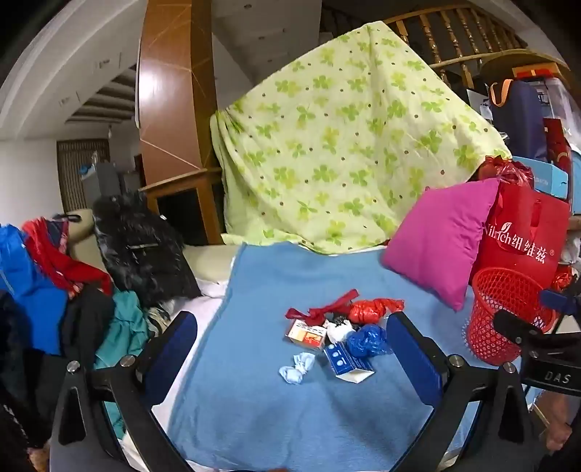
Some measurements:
> Estimate depth: point (116, 324).
About 0.456 meters.
> Would you say point (233, 292) or point (187, 408) is farther from the camera?
Point (233, 292).
> How much distance separates the camera from point (184, 232)?
About 1.140 meters.
